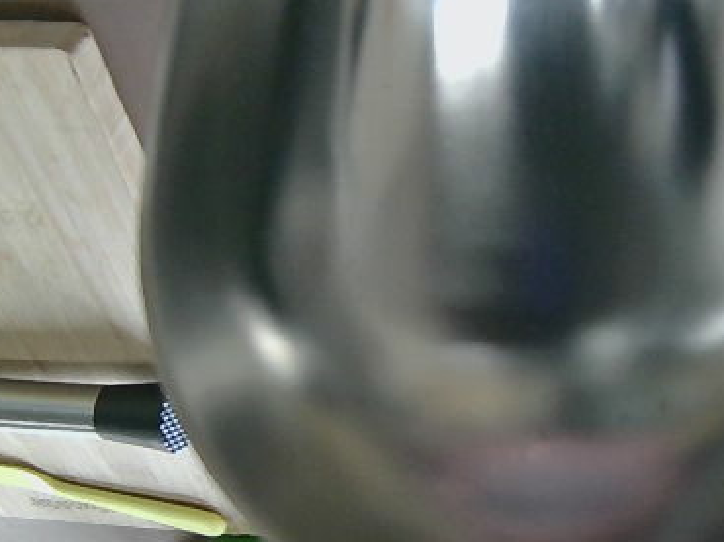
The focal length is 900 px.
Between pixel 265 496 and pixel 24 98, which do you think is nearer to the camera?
pixel 265 496

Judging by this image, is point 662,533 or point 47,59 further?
point 47,59

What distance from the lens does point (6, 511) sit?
556mm

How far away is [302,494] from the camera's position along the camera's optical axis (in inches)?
5.22

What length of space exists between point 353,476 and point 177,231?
0.05 m

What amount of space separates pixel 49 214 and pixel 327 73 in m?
0.23

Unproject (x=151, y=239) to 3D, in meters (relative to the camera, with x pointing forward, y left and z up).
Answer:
(0.148, 0.033, 0.005)

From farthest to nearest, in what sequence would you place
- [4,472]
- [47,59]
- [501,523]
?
[4,472]
[47,59]
[501,523]

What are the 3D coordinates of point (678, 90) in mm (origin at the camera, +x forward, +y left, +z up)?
(140, -50, 29)

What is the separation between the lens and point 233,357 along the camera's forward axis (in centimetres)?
13.8

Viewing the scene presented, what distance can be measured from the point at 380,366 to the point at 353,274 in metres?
0.01

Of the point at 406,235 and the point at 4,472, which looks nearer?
the point at 406,235

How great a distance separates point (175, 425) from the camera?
40.1 centimetres

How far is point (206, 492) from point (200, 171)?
1.239ft

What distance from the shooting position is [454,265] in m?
0.14

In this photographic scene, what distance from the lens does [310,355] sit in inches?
5.33

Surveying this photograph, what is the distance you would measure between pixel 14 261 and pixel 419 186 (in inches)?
10.79

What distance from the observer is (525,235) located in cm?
13.6

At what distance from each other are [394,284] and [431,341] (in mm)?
10

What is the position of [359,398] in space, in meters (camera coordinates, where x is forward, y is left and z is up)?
(0.133, 0.000, -0.019)

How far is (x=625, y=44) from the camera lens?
0.465ft

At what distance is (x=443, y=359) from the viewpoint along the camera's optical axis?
13.3 cm

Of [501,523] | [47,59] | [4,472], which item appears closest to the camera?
[501,523]
